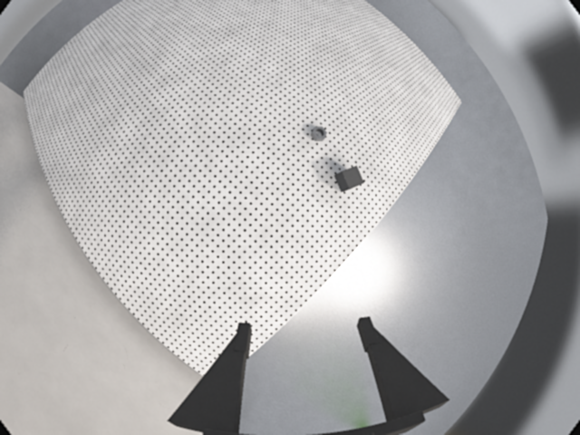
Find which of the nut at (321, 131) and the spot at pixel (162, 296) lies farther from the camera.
The nut at (321, 131)
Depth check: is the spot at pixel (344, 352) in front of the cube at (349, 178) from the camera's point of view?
No
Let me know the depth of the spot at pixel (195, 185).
Around 0.345 m
